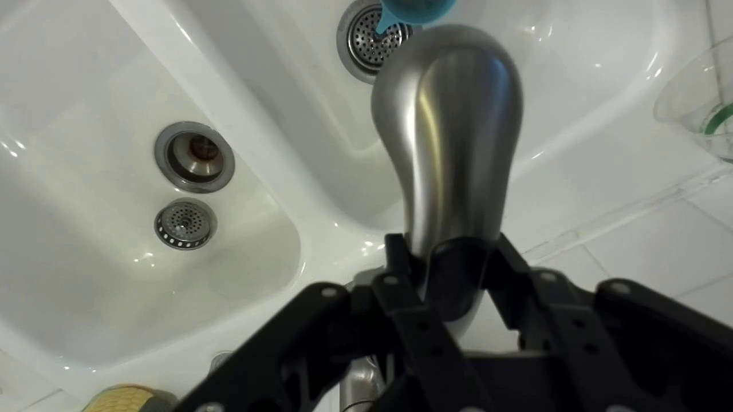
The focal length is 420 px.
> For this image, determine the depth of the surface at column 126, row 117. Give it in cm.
about 57.6 cm
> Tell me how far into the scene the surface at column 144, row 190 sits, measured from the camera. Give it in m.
about 0.632 m
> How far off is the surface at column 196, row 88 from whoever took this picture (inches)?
about 15.8 in
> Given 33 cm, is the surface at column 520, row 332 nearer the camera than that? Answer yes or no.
yes
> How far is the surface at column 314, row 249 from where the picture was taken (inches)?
about 19.3 in
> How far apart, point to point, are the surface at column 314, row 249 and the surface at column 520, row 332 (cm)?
about 37.3 cm
